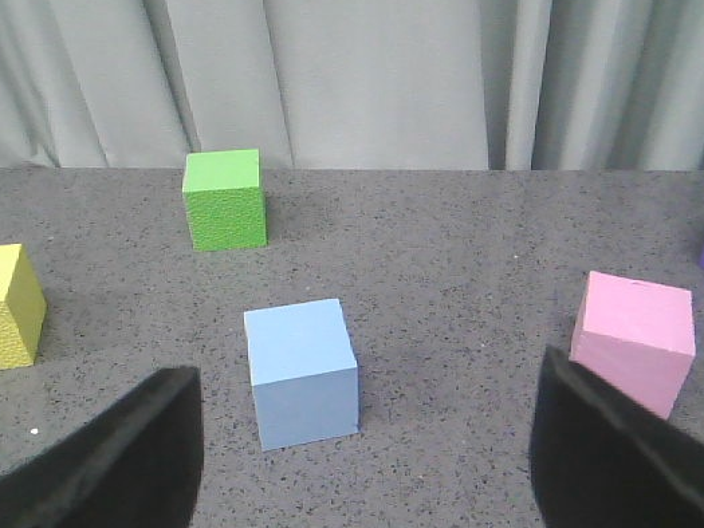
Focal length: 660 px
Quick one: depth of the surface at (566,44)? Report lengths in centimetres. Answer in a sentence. The photo places the surface at (566,44) at a depth of 61.0 centimeters.
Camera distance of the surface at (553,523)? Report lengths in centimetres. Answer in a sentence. The surface at (553,523) has a depth from the camera of 10.2 centimeters.
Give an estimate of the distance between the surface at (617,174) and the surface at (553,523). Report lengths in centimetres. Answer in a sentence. The straight-line distance between the surface at (617,174) and the surface at (553,523) is 60.0 centimeters.
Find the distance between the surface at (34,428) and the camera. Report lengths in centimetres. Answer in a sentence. Measured from the camera, the surface at (34,428) is 41.9 centimeters away.
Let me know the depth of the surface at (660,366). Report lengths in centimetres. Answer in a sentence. The z-distance from the camera to the surface at (660,366) is 38.7 centimeters.
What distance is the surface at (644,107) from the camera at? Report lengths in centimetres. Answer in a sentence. The surface at (644,107) appears at a camera distance of 64.6 centimeters.
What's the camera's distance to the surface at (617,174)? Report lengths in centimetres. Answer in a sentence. From the lens, the surface at (617,174) is about 64.1 centimeters away.
